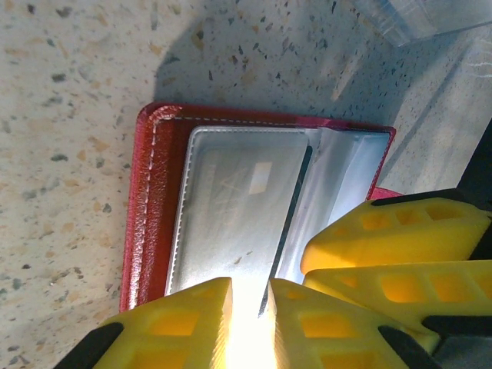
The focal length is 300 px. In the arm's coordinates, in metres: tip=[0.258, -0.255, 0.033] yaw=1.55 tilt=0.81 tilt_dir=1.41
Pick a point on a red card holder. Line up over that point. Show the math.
Red card holder: at (164, 124)
Where the gripper would land: (217, 267)
Error right in the picture ≈ -0.010 m
Error up in the picture ≈ 0.054 m
Picture right, in the arm's axes = (cos(yaw), sin(yaw)) = (cos(1.55), sin(1.55)) = (0.021, 1.000)
Picture up, in the arm's axes = (-sin(yaw), cos(yaw)) = (-1.000, 0.021)
Move = error right * picture right + error up * picture up = -0.010 * (0.021, 1.000) + 0.054 * (-1.000, 0.021) = (-0.054, -0.009) m
New position = tip + move = (0.258, -0.255) + (-0.054, -0.009) = (0.204, -0.264) m
Distance to move = sqrt((-0.054)^2 + (-0.009)^2) = 0.055 m
Lined up to begin with (within 0.02 m)? 0.055 >= 0.02, so no
